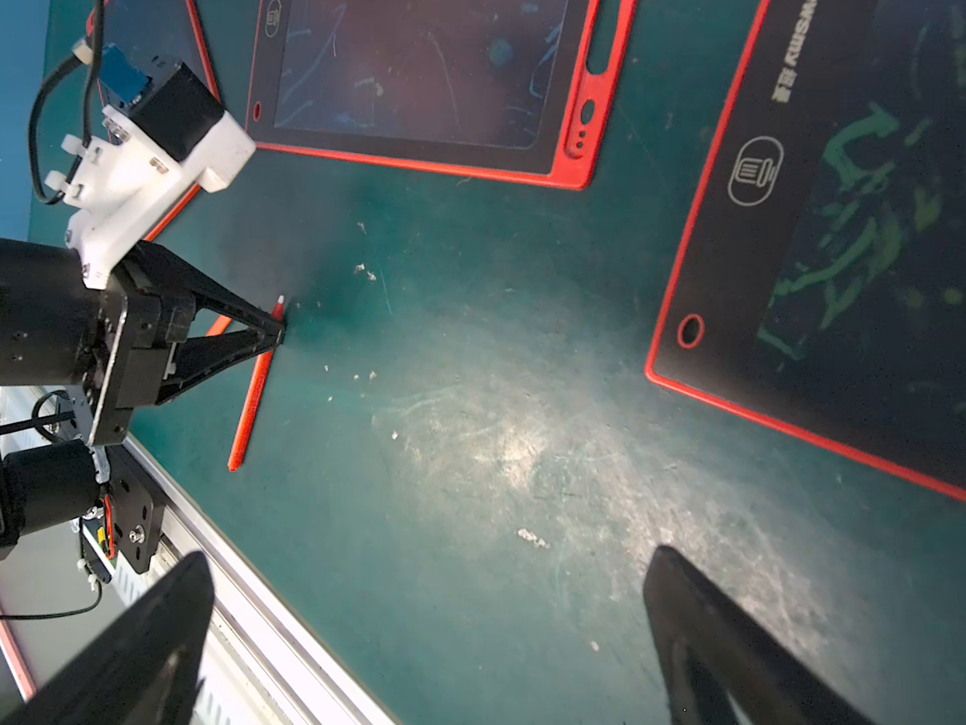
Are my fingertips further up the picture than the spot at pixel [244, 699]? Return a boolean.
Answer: True.
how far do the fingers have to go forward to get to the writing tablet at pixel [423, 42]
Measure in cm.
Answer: Approx. 19.7 cm.
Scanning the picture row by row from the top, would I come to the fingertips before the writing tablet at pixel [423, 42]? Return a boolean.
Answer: False.
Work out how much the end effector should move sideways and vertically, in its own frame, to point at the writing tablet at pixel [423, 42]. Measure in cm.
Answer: Left 0.4 cm / up 10.1 cm.
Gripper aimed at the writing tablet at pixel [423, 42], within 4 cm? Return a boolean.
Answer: false
